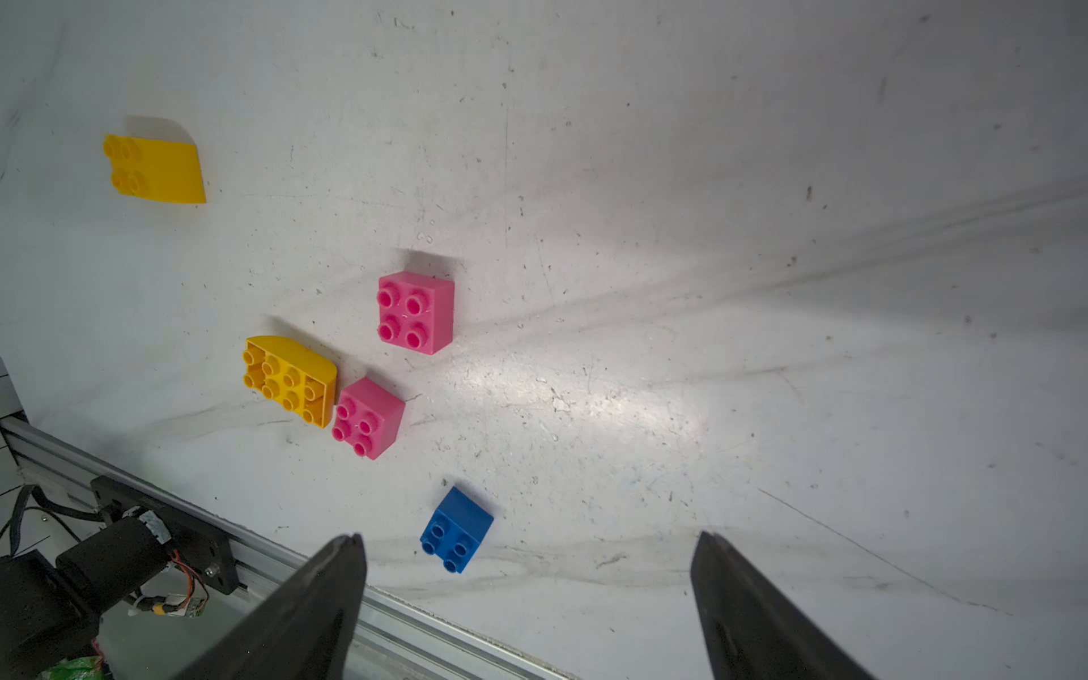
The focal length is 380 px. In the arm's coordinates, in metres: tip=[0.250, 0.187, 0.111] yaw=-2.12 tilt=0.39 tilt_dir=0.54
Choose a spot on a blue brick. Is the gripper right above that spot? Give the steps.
Blue brick: pixel (459, 525)
Spot straight below the gripper: (601, 395)
Error right in the image ≈ -0.074 m
Error up in the image ≈ -0.080 m
Image right, in the arm's axes = (cos(yaw), sin(yaw)) = (cos(-2.12), sin(-2.12)) = (-0.522, -0.853)
Image up, in the arm's axes = (-sin(yaw), cos(yaw)) = (0.853, -0.522)
Move = error right × image right + error up × image up = -0.074 × (-0.522, -0.853) + (-0.080) × (0.853, -0.522) = (-0.030, 0.105) m
Goal = tip + move = (0.250, 0.187) + (-0.030, 0.105) = (0.220, 0.292) m
Distance to move = √((-0.030)² + 0.105²) = 0.109 m
Lined up (within 0.02 m)? 0.109 ≥ 0.02, so no
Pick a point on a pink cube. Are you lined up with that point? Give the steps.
Pink cube: pixel (413, 298)
Spot straight below the gripper: (601, 395)
Error right in the image ≈ -0.086 m
Error up in the image ≈ 0.042 m
Image right, in the arm's axes = (cos(yaw), sin(yaw)) = (cos(-2.12), sin(-2.12)) = (-0.522, -0.853)
Image up, in the arm's axes = (-sin(yaw), cos(yaw)) = (0.853, -0.522)
Move = error right × image right + error up × image up = -0.086 × (-0.522, -0.853) + 0.042 × (0.853, -0.522) = (0.081, 0.051) m
Goal = tip + move = (0.250, 0.187) + (0.081, 0.051) = (0.331, 0.238) m
Distance to move = √(0.081² + 0.051²) = 0.096 m
Lined up (within 0.02 m)? 0.096 ≥ 0.02, so no
